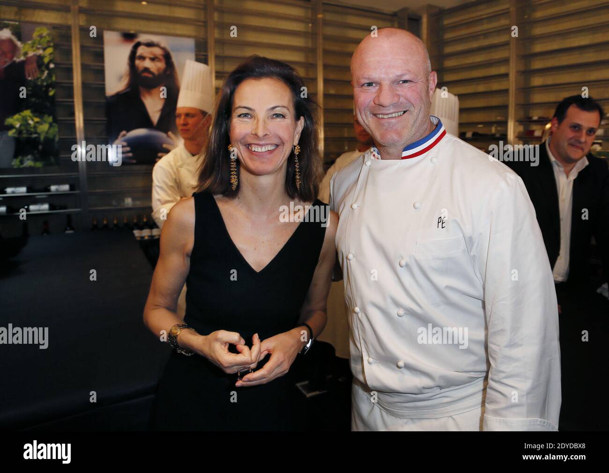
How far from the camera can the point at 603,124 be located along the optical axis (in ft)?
16.4

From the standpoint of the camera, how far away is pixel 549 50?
219 inches

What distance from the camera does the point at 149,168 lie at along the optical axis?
18.2 ft

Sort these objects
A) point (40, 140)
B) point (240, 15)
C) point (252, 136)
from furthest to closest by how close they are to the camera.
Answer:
point (240, 15), point (40, 140), point (252, 136)

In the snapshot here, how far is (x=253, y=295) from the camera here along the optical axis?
1413 millimetres

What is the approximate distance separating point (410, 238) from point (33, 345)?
1279mm

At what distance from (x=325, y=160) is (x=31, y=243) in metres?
4.01

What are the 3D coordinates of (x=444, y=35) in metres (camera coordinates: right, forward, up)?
(2.09, 7.05, 2.98)

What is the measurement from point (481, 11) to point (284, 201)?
6.27 m

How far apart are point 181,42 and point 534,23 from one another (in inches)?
168

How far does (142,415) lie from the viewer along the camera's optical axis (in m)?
1.36

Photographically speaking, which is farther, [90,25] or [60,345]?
[90,25]

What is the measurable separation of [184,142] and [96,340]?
77.0 inches

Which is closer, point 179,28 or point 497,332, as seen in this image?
point 497,332

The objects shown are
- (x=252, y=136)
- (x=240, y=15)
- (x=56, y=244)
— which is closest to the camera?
(x=252, y=136)

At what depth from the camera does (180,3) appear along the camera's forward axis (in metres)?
5.56

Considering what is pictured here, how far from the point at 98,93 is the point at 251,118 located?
15.1ft

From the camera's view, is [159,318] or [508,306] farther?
[159,318]

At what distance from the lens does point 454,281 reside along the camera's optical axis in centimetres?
121

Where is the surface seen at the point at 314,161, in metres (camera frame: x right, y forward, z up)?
(0.03, 1.61, 0.25)

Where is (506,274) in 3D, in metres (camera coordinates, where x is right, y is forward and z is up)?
(0.48, 1.12, -0.09)

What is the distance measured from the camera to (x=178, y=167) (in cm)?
326

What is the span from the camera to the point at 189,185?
323 cm
